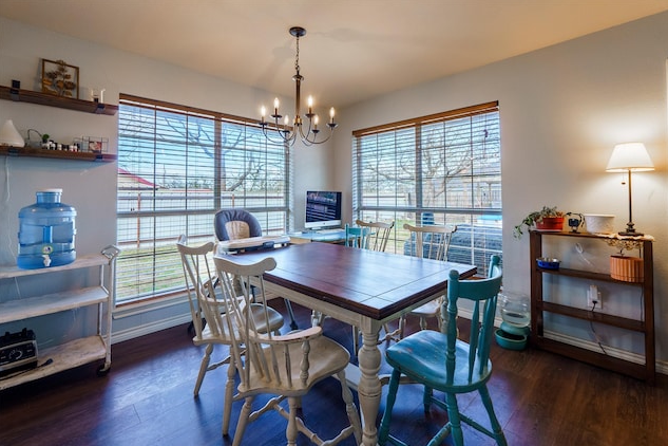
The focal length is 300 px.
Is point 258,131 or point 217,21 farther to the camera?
point 258,131

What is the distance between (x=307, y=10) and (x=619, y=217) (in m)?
2.84

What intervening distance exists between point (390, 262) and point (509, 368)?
51.1 inches

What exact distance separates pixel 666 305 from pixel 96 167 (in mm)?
4609

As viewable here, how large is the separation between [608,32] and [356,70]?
81.5 inches

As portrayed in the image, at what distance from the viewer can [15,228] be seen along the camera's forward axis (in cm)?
224

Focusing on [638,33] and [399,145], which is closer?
[638,33]

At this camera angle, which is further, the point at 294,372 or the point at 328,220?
the point at 328,220

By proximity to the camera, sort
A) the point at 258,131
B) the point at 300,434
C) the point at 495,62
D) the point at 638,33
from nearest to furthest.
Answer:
the point at 300,434
the point at 638,33
the point at 495,62
the point at 258,131

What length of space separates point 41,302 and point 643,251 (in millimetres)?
4263

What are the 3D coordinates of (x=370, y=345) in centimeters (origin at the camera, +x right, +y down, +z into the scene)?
(16, 52, 127)

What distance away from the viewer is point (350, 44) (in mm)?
2605

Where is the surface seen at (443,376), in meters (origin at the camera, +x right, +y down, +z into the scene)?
(0.47, 0.65, 1.28)

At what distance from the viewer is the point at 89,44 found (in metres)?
2.52

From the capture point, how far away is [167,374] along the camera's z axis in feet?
7.18

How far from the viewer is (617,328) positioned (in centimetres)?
237

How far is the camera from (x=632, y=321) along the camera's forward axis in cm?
222

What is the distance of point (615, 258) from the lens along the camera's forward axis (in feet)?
7.12

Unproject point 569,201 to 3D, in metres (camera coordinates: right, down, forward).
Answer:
(2.01, -0.18, 2.57)

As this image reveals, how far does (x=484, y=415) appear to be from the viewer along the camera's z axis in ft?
5.84

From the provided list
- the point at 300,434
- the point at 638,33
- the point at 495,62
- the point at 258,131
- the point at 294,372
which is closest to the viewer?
the point at 294,372

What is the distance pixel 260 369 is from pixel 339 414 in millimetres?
791

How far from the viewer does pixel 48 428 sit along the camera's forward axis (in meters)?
1.68
